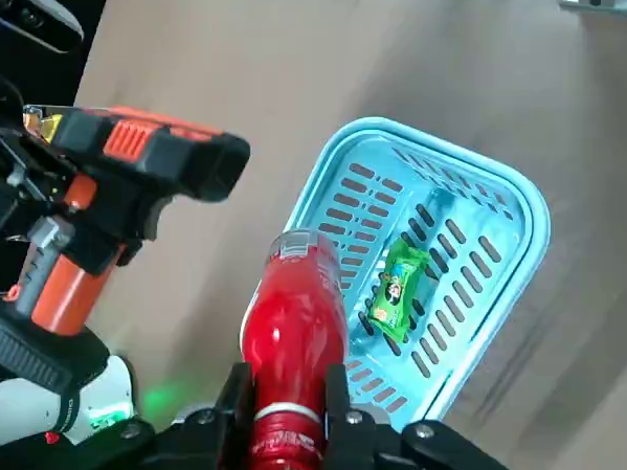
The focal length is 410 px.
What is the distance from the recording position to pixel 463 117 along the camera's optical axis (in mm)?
534

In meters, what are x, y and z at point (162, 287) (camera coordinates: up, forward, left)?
(-0.112, 0.865, 0.323)

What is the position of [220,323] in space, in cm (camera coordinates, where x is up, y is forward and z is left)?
(-16.7, 75.7, 17.4)

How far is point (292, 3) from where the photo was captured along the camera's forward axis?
0.728 m

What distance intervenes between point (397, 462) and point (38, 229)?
0.255 meters

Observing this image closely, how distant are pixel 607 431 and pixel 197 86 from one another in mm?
880

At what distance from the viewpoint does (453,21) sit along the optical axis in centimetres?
55.5

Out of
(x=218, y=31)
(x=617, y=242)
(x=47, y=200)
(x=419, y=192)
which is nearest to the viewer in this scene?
(x=47, y=200)

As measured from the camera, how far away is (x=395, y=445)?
10.3cm

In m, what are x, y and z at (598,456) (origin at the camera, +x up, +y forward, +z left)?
(-0.233, 0.419, -0.299)

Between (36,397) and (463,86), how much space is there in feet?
3.005

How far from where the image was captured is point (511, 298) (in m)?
0.319

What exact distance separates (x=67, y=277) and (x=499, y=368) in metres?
0.460

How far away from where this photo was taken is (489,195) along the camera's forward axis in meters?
0.393

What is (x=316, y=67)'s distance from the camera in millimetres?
682

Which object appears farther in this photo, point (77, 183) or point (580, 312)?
point (580, 312)

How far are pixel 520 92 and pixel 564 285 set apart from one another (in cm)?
23.8

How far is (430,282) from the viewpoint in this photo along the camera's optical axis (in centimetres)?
53.3

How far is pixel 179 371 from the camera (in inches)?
31.94

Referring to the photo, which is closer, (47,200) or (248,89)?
(47,200)

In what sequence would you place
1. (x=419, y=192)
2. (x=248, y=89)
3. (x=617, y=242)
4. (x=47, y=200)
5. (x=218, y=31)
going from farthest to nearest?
(x=218, y=31), (x=248, y=89), (x=419, y=192), (x=617, y=242), (x=47, y=200)

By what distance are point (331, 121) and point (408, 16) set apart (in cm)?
18.8

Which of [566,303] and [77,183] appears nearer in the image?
[77,183]
